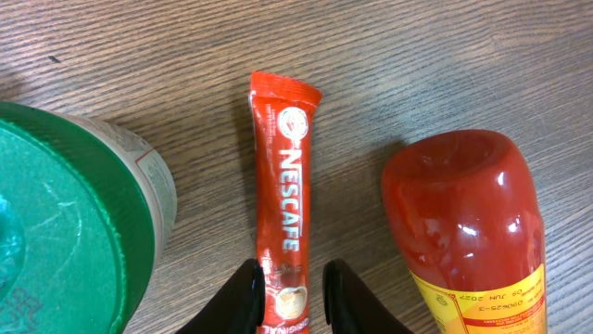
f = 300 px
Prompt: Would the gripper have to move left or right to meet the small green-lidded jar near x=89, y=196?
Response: Left

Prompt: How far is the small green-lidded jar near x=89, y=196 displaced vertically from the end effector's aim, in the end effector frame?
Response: 4.3 cm up

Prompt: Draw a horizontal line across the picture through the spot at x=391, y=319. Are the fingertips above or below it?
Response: Above

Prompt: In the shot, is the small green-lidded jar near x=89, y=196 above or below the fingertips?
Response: Above

